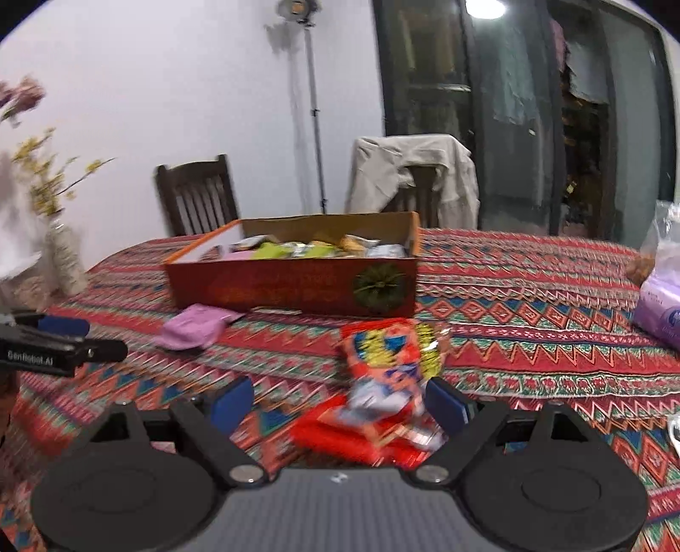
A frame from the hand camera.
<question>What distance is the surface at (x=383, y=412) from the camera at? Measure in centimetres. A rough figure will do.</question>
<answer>18 centimetres</answer>
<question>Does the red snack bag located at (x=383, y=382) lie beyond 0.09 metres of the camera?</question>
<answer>yep</answer>
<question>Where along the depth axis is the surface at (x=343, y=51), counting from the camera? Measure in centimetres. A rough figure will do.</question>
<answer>142 centimetres</answer>
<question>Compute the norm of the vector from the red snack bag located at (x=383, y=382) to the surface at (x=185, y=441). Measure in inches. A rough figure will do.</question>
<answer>6 inches</answer>
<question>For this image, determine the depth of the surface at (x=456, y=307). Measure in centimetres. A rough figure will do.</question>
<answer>34 centimetres</answer>
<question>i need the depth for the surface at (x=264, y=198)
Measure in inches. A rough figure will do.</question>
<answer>59 inches</answer>
